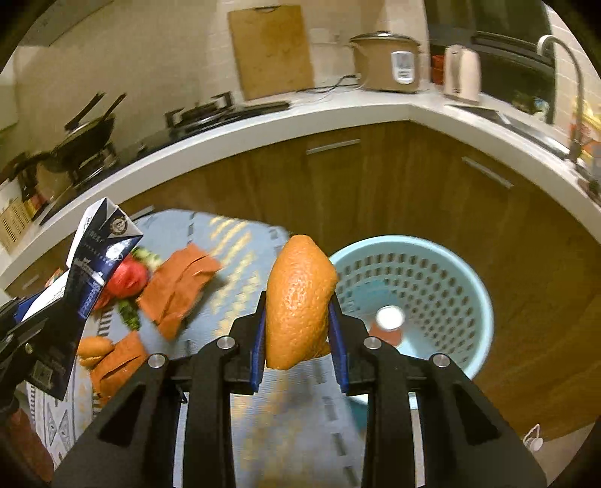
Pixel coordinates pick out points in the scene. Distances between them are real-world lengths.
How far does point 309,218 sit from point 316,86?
0.709 m

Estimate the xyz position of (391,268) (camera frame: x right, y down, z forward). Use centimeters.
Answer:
(16.5, 4.3, 39.4)

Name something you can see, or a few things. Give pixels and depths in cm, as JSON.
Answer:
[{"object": "white cap", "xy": [388, 321], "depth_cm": 39.1}, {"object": "basket", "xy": [432, 285], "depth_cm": 36.2}, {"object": "white counter", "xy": [338, 116], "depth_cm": 45.8}, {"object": "orange peel", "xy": [298, 300], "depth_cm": 9.5}, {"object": "patterned tablecloth", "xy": [233, 258], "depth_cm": 28.7}]

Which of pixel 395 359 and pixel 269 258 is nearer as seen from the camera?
pixel 395 359

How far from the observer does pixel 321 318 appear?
3.81 inches

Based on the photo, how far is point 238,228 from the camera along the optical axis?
33.6 centimetres

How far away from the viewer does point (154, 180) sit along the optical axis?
1.269 ft

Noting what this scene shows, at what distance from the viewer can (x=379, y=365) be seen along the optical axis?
0.221 feet

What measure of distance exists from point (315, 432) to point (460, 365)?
0.695 feet

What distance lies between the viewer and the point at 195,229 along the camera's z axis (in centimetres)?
34.0

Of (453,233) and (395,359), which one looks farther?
(453,233)

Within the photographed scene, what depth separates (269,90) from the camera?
0.821 meters

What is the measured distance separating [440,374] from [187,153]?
476 mm

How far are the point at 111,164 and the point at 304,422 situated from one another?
653mm

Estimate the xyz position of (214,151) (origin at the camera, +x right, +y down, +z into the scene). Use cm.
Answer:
(-16.7, -18.3, 40.7)

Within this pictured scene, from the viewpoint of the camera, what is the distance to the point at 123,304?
0.223 meters

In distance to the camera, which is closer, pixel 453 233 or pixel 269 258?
pixel 269 258

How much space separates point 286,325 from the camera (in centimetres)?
9.0
